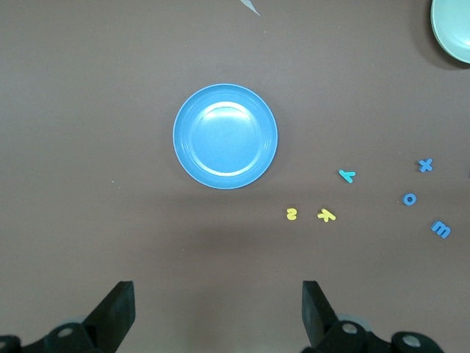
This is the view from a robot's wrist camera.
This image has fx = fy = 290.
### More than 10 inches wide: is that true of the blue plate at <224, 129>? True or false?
False

